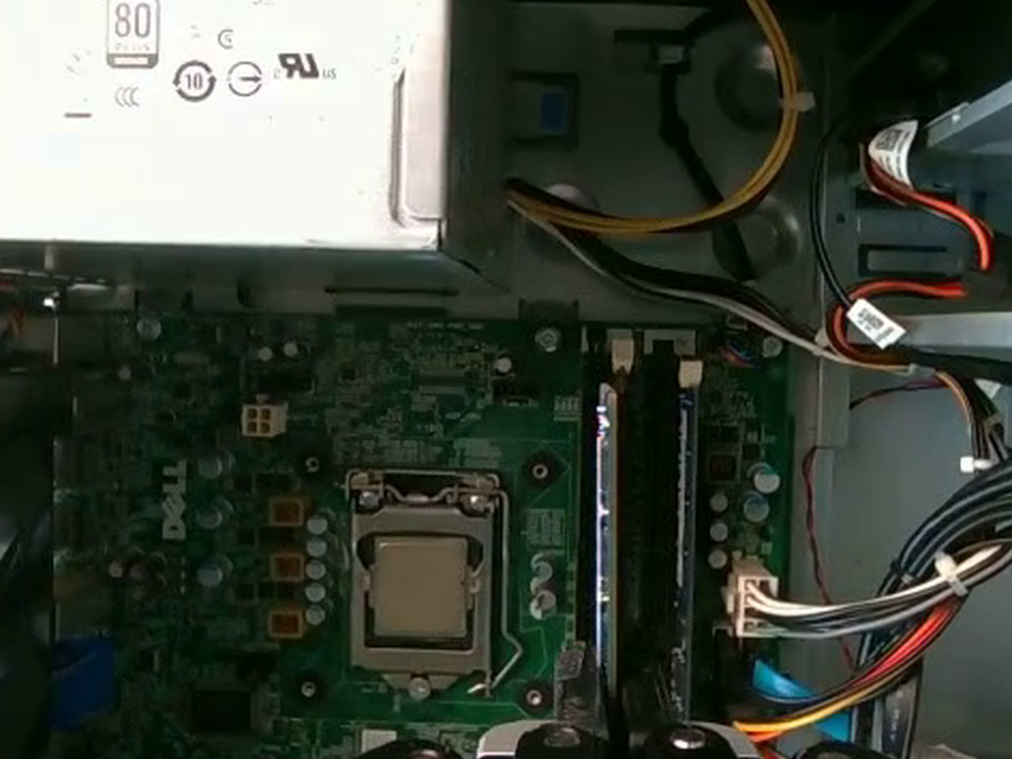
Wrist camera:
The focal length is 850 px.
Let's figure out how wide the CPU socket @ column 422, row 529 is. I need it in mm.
Around 45 millimetres.

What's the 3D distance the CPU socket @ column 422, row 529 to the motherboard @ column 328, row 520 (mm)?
Around 31 millimetres.

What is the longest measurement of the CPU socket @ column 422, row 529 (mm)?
Around 73 millimetres.

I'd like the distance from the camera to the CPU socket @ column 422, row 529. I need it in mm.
Around 273 millimetres.

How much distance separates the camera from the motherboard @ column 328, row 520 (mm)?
Around 275 millimetres.

